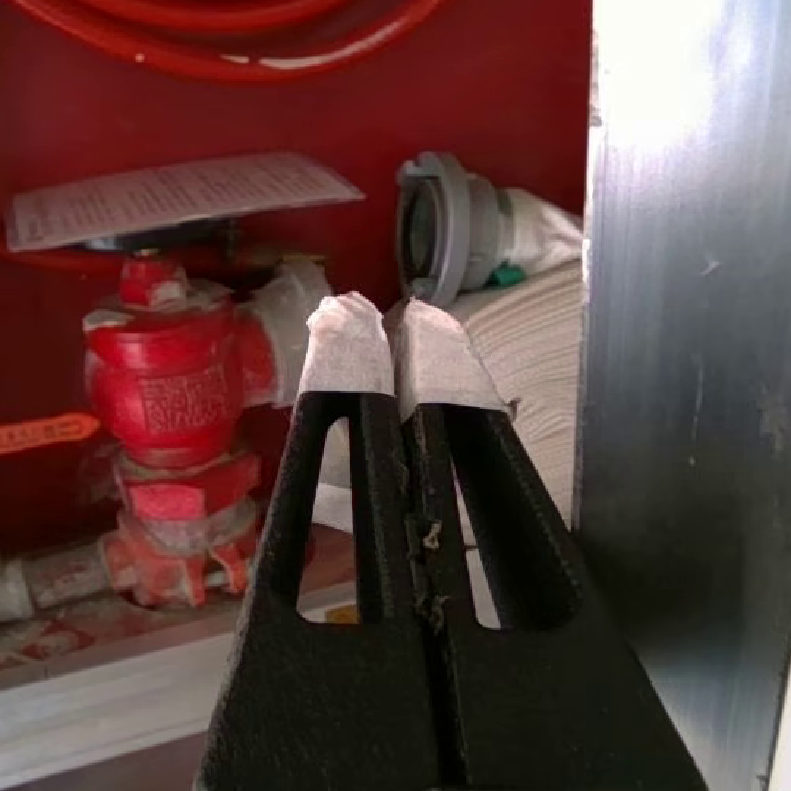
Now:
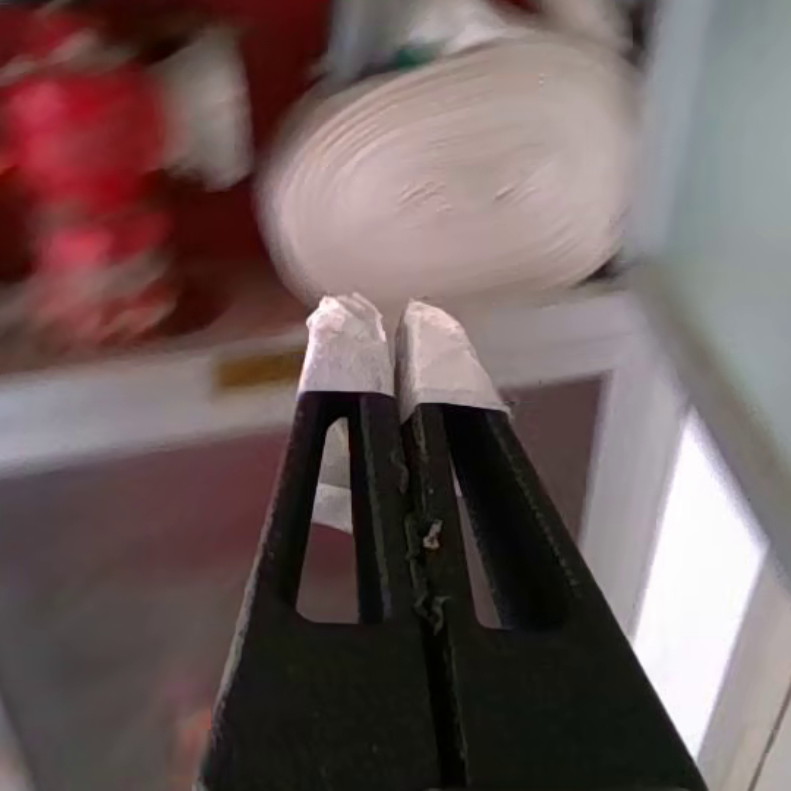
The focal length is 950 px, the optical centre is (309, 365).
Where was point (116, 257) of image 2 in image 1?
[210, 507]
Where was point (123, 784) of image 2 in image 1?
out of view
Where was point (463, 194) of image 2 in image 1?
[566, 406]
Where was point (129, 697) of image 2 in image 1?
out of view
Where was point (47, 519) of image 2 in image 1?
out of view
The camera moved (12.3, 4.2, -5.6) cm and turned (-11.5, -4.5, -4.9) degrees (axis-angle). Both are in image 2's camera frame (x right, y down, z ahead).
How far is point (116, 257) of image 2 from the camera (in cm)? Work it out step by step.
In image 1: (210, 507)
Lens distortion: small
Corrected for the turn = (210, 507) rotated by (11.5, 4.5, 4.9) degrees = (282, 309)
Shift in x = 282 - 116 = 166 px
Pixels from centre = 282 - 309 = -27 px
Depth = (focal length * move right - pixels from centre * move ahead) / shift = (950 * 12.3 - (-27) * (-5.6)) / 166 = (11685 - 151.2) / 166 = 11533.8 / 166 = 69.5 cm
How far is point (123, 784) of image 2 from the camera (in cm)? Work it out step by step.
In image 1: out of view, so can't triangulate
Estimated depth ≈ 96.7 cm
